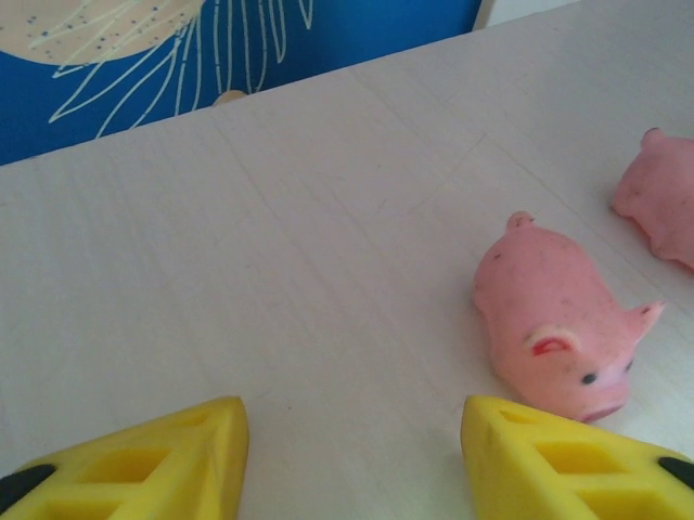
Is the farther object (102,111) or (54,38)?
(102,111)

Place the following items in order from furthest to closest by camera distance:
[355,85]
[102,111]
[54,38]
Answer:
[102,111]
[54,38]
[355,85]

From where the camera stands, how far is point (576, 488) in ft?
0.188

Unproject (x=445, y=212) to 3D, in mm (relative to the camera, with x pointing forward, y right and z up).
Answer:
(138, 32, 15)

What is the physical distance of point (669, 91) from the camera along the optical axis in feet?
0.621

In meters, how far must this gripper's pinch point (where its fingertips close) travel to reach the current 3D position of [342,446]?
0.008

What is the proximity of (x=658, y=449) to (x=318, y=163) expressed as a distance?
4.60 inches

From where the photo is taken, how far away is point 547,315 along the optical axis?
0.308ft

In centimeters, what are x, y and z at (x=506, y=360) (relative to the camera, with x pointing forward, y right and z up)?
(10.0, 3.7, -2.4)

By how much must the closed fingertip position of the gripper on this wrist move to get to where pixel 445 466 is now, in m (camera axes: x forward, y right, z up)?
(0.002, 0.020, -0.012)

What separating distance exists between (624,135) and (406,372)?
138mm

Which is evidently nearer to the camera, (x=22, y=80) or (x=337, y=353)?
(x=337, y=353)

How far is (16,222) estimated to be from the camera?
12.2 centimetres

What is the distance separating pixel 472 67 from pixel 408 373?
0.144m

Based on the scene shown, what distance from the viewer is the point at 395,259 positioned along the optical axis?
12.6 cm

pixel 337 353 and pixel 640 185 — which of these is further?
pixel 640 185

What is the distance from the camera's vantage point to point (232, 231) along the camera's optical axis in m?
0.127

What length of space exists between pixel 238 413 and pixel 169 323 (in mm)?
35

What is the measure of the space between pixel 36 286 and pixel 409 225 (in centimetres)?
10.5

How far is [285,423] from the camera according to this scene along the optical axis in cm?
9.8

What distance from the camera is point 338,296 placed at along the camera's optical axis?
118mm

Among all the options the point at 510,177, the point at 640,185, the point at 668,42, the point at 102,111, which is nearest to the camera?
the point at 640,185

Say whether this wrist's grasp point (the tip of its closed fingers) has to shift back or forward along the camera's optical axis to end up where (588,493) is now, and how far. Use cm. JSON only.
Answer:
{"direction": "back", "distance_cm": 3.6}

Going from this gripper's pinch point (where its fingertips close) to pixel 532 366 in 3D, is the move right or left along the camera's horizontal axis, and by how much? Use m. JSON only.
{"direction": "right", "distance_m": 0.040}

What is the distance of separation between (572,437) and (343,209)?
0.288 feet

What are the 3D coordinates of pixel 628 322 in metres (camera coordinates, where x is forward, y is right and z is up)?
(0.094, 0.062, -0.014)

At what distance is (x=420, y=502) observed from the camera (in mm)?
91
